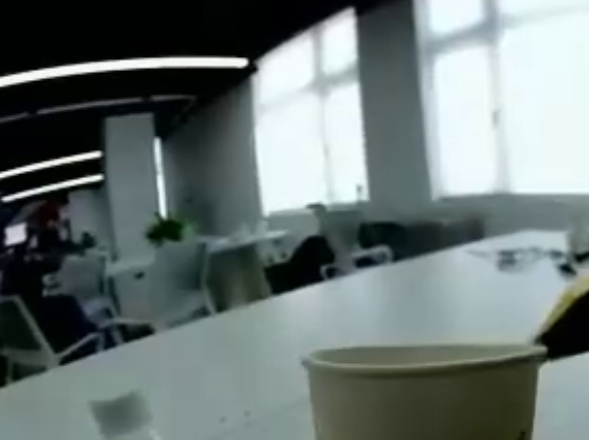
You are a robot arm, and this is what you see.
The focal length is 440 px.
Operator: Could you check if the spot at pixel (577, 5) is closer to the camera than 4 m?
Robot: yes
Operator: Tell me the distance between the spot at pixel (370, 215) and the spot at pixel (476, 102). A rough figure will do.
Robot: 1.2 m
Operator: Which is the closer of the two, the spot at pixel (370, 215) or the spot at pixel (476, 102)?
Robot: the spot at pixel (476, 102)
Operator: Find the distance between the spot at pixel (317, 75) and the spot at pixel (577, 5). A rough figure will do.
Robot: 2.3 m
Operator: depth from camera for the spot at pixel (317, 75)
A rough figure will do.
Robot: 3.9 m
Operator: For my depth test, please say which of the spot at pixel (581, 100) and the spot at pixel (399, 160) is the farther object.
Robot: the spot at pixel (399, 160)
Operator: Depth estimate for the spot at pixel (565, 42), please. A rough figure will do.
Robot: 2.0 m
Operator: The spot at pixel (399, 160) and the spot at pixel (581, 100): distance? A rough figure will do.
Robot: 1.4 m
